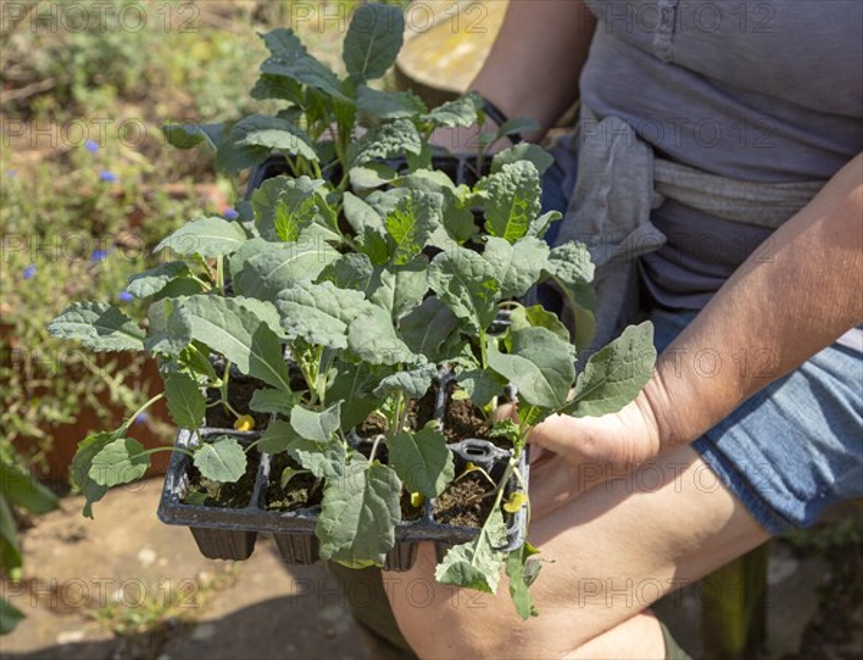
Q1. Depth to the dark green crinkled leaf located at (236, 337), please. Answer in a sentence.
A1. From the lens, the dark green crinkled leaf located at (236, 337) is about 1097 millimetres away.

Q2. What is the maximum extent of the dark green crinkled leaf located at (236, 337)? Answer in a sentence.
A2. In the real world, the longest dimension of the dark green crinkled leaf located at (236, 337) is about 84 millimetres.

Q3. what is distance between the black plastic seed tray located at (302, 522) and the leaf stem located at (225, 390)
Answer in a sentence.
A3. A straight line from the black plastic seed tray located at (302, 522) to the leaf stem located at (225, 390) would be 115 millimetres long.

